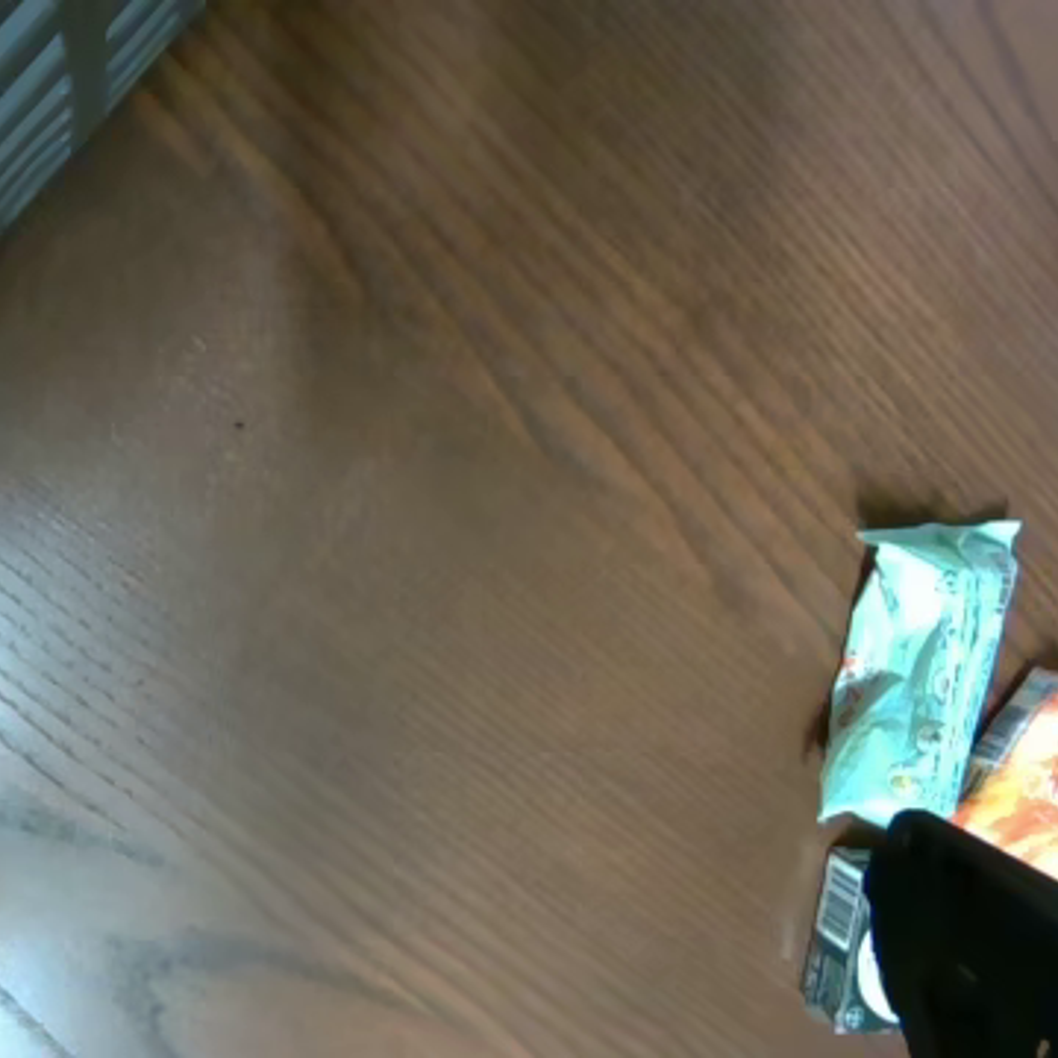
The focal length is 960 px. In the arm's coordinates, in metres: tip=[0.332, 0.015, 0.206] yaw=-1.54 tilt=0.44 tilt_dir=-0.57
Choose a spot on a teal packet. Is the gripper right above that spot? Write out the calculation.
Teal packet: at (915, 662)
Spot straight below the gripper: (223, 572)
Offset right in the image ≈ 0.236 m
Offset up in the image ≈ -0.035 m
Image right, in the arm's axes = (cos(yaw), sin(yaw)) = (cos(-1.54), sin(-1.54)) = (0.031, -1.000)
Image up, in the arm's axes = (-sin(yaw), cos(yaw)) = (1.000, 0.031)
Move = offset right · image right + offset up · image up = 0.236 · (0.031, -1.000) + (-0.035) · (1.000, 0.031) = (-0.028, -0.237) m
Target = tip + move = (0.332, 0.015) + (-0.028, -0.237) = (0.304, -0.222) m
Length of the move = √((-0.028)² + (-0.237)²) = 0.239 m
Lined up (within 0.02 m)? 0.239 ≥ 0.02, so no
